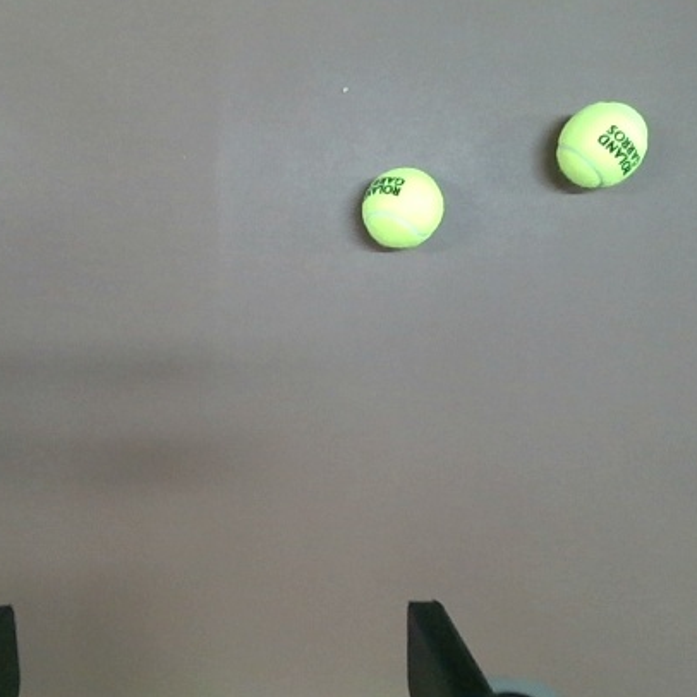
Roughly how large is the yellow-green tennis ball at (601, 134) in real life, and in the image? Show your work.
Real span ≈ 6.5 cm
Endpoints: (601, 103), (601, 186)
Apparent span = 186 − 103 = 83 px
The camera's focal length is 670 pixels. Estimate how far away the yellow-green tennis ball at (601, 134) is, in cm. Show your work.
Depth = focal length × real span ÷ apparent span = 670 × 6.5 ÷ 83 = 52.5 cm
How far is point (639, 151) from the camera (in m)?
0.532
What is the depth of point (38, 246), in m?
0.618
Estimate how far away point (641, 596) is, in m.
0.656
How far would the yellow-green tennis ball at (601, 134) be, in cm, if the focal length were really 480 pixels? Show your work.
Depth = focal length × real span ÷ apparent span = 480 × 6.5 ÷ 83 = 37.6 cm
